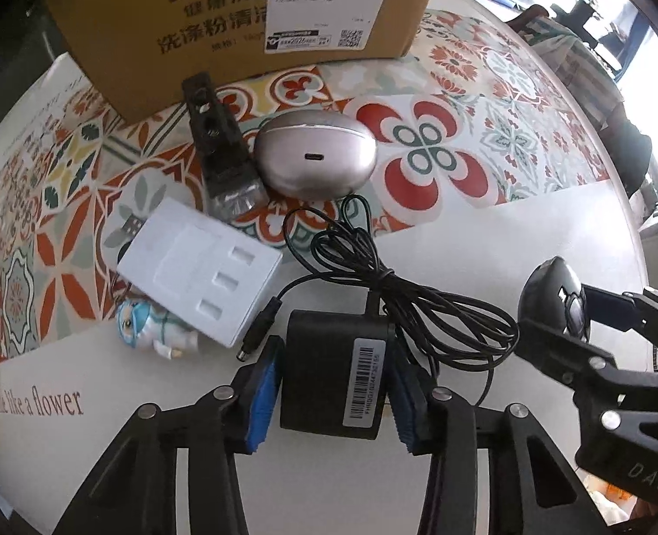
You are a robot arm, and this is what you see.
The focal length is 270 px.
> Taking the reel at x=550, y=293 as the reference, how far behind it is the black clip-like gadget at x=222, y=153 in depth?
3 centimetres
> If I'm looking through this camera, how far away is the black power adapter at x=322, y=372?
9 centimetres
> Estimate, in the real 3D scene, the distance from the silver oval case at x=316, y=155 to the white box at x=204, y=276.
7 centimetres
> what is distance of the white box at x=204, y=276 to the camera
11 centimetres
